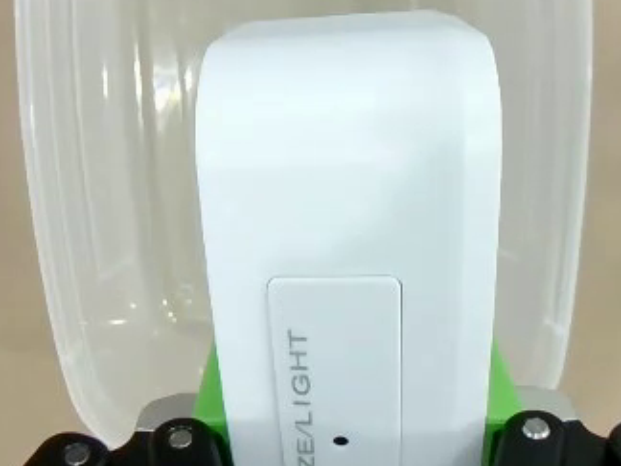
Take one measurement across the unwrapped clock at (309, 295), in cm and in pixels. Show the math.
Real size ≈ 4.3 cm
Endpoints: (209, 295), (493, 295)
Apparent size = 493 - 209 = 284 px
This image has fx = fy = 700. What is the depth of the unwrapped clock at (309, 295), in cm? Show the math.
Distance from the camera = focal length · real size / apparent size = 700 · 4.3 / 284 = 10.6 cm
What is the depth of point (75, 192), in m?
0.260
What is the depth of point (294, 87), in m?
0.097
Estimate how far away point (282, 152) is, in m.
0.096
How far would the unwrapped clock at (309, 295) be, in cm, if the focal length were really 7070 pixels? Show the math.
Distance from the camera = focal length · real size / apparent size = 7070 · 4.3 / 284 = 107.0 cm
